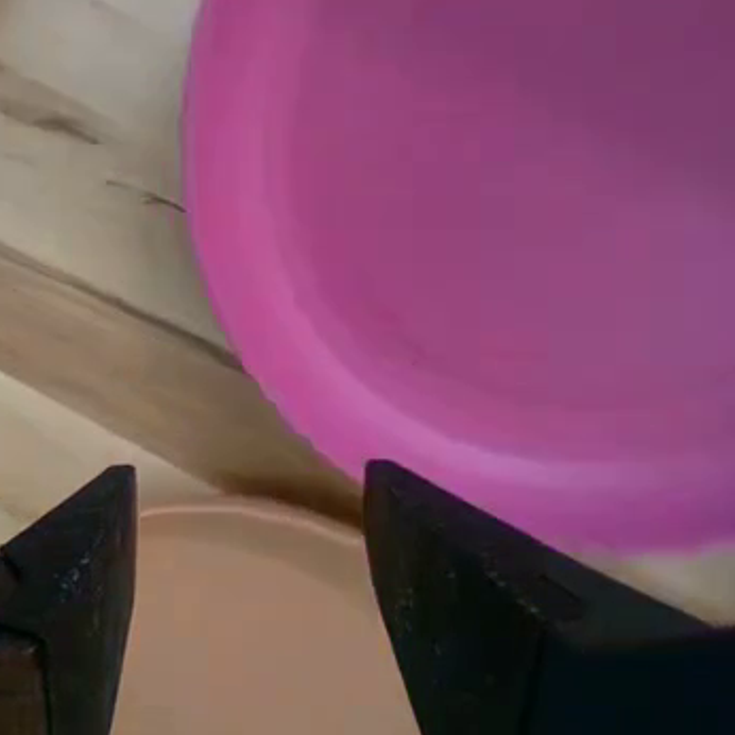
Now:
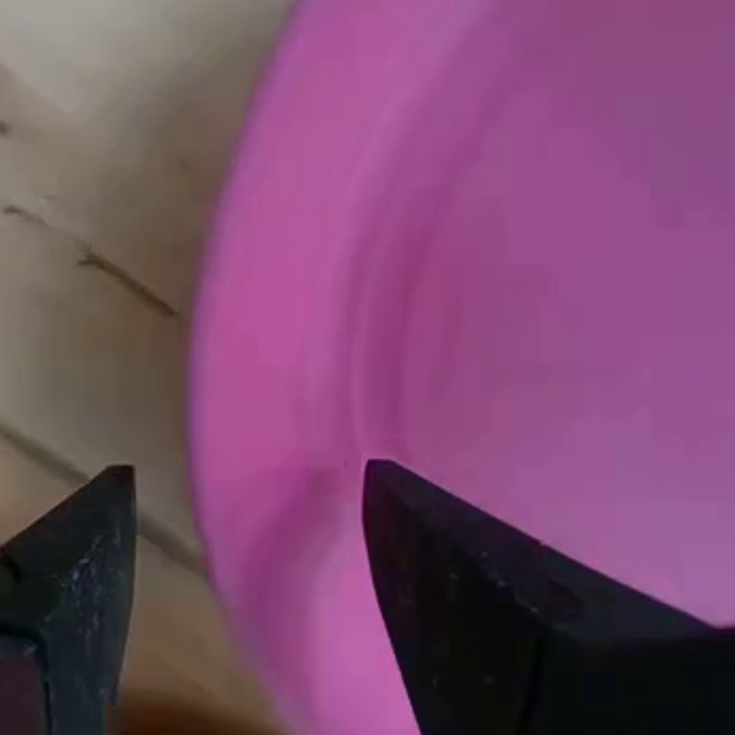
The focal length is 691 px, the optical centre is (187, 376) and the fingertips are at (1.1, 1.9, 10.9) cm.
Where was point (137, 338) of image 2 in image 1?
[183, 234]
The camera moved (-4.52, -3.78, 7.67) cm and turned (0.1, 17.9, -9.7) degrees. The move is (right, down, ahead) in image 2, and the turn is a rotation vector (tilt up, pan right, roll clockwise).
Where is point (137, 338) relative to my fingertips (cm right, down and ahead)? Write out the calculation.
Match in image 1: (183, 234)
Lens distortion: small
Corrected for the turn = (183, 234) rotated by (-0.1, -17.9, 9.7) degrees = (-14, 211)
Parallax in x = -14 - 137 = -151 px
Pixels from centre = -14 - 187 = -201 px
Depth = (focal length · move right - pixels from centre · move ahead) / parallax = (691 · (-4.52) - (-201) · 7.67) / (-151) = (-3123.32 - (-1541.67)) / (-151) = -1581.65 / (-151) = 10.5 cm
Right of the camera = (x - centre x) · depth / focal length = (137 - 187) · 10.5 / 691 = -0.8 cm
Down from the camera = (y - centre y) · depth / focal length = (338 - 376) · 10.5 / 691 = -0.6 cm
Offset = (right, down, depth) - fingertips = (-0.8, -0.6, 10.5) - (1.1, 1.9, 10.9) = (-1.9, -2.5, -0.4) cm
Between the fingers? no
